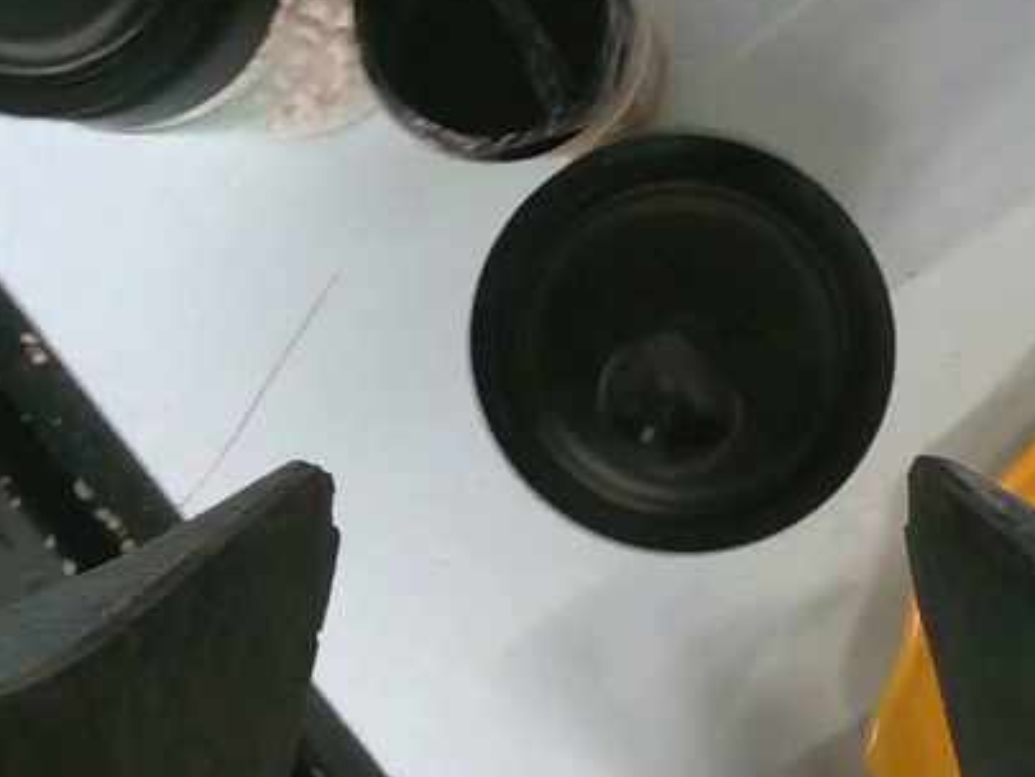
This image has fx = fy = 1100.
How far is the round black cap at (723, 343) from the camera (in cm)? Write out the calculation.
Real size ~ 6.0 cm
Opposite edges: (474, 343), (893, 343)
Size in the image = 893 - 474 = 419 px
Distance = focal length * real size / size in the image = 1100 * 6.0 / 419 = 15.8 cm
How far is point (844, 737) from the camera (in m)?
0.284
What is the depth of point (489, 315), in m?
0.159
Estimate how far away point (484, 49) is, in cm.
15.4
